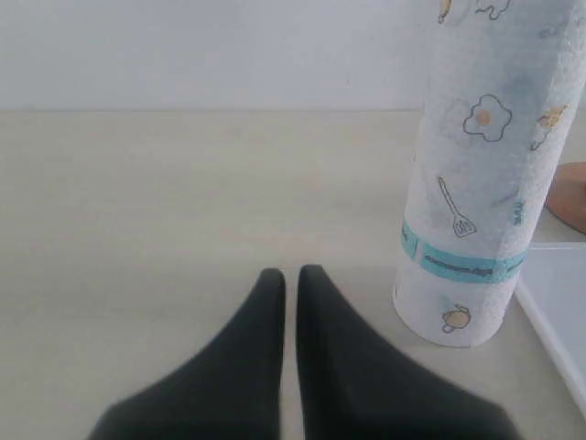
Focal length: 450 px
Q1. Could you tell me how far to the left or right the paper towel roll at x=507, y=78 is from the fingers? Report lengths in mm.
A1. 104 right

Q2. How far forward along the gripper's pointing direction does the paper towel roll at x=507, y=78 sit relative to the gripper's fingertips? Report lengths in mm. Digits only.
A2. 128

